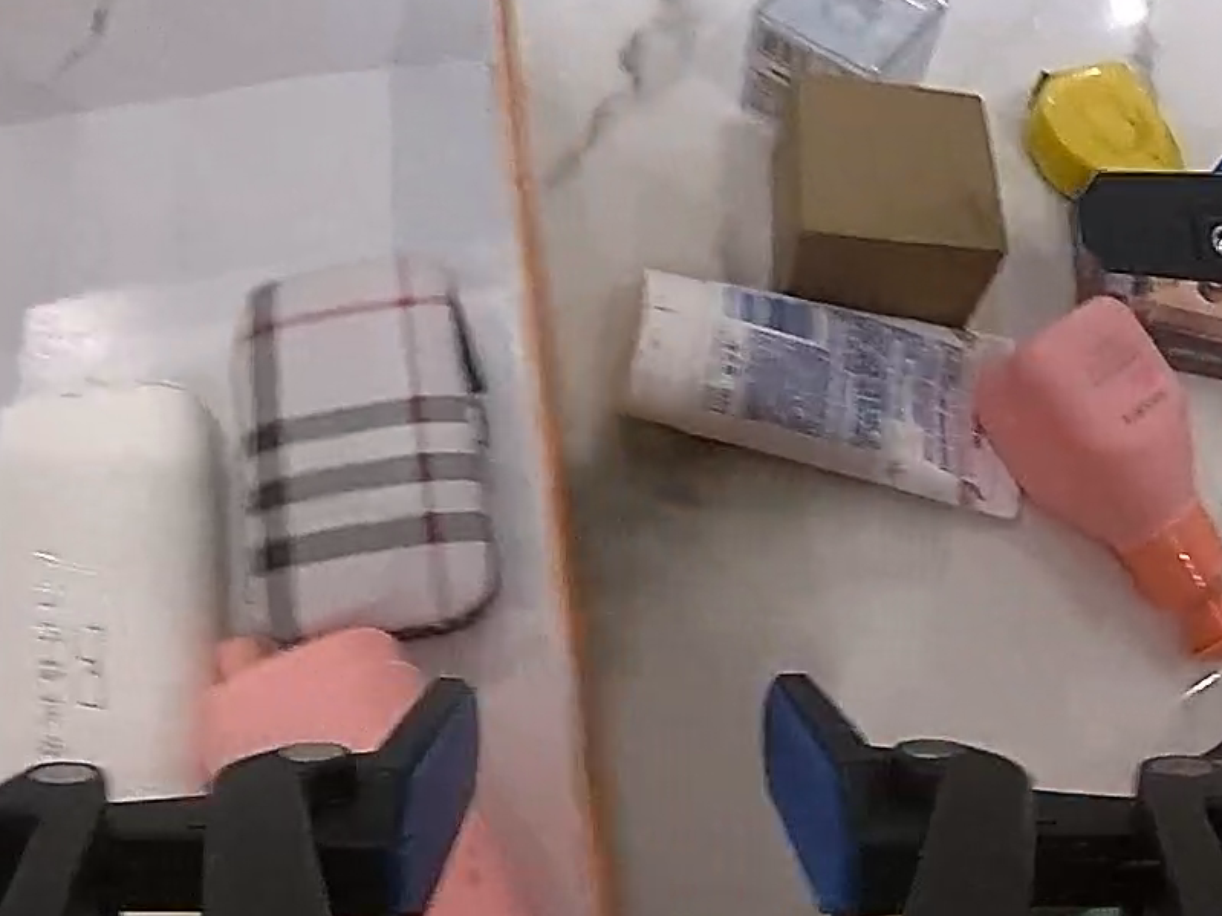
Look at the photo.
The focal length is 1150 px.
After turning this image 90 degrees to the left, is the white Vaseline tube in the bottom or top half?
top

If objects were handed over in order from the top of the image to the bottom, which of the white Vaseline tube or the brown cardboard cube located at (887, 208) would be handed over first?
the brown cardboard cube

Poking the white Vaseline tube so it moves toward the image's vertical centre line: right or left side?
right

